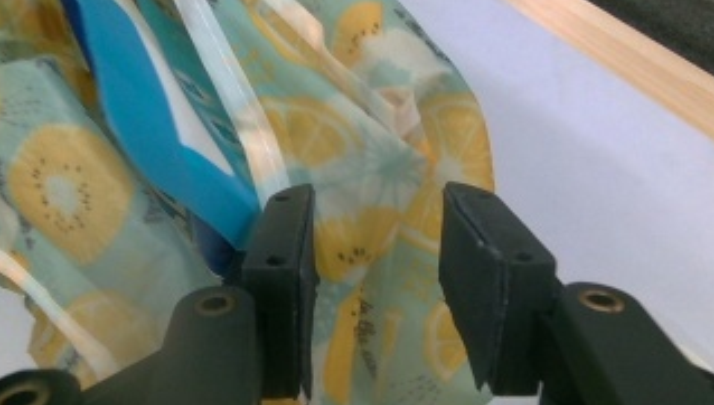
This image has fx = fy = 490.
Taking depth into account, what's the distance between the point at (379, 206) and pixel (665, 126), in centimeters? Roughly is fine.
Answer: The distance is about 29 centimeters.
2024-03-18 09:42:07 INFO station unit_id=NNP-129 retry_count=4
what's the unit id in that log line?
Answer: the unit id is NNP-129.
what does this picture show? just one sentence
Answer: it's a close-up of a gripper's two dark jaws over some crumpled fruit-patterned material on a pale surface.
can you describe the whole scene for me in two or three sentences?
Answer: a dark two-fingered gripper is reaching towards a crinkled, pale green bag or wrapper printed with yellow fruit slices. a bright blue and white item sits next to it on the left. they're over a plain pale surface with a light wooden edge at the top right.
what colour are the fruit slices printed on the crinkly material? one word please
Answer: yellow
